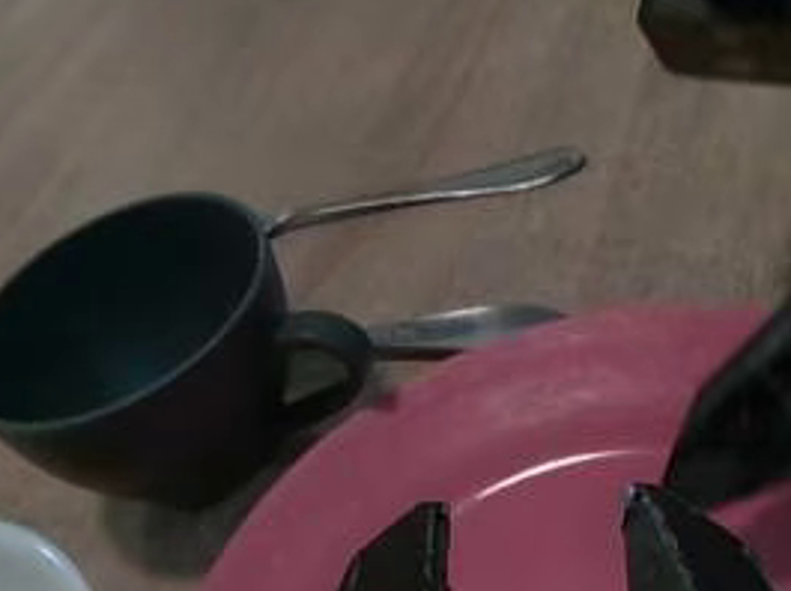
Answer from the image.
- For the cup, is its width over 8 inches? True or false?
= False.
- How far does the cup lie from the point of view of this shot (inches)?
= 15.7
